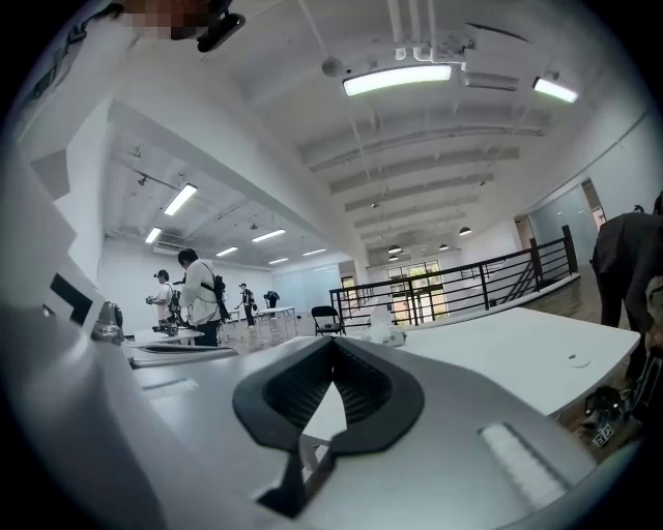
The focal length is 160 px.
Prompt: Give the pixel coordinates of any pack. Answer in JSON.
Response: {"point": [385, 336]}

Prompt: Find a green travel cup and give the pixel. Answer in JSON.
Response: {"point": null}

